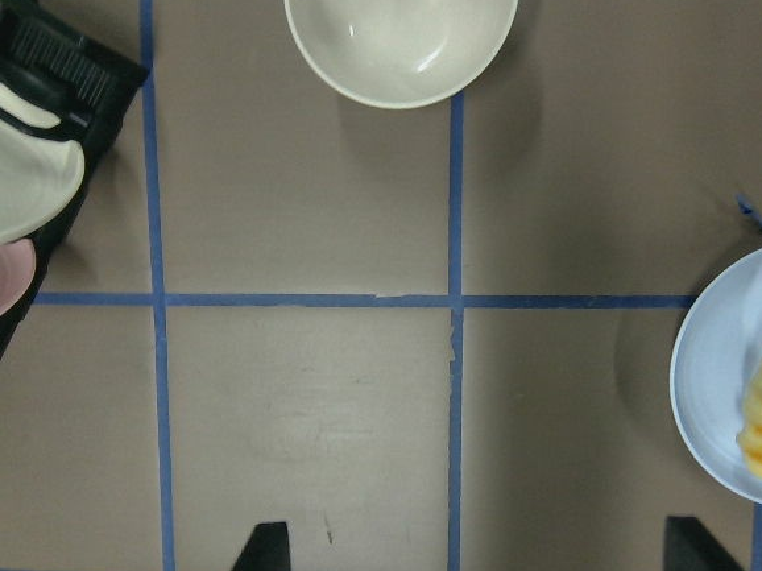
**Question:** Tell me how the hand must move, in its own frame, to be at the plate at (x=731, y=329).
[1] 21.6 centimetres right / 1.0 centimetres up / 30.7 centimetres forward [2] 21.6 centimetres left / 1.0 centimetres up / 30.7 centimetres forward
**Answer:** 1

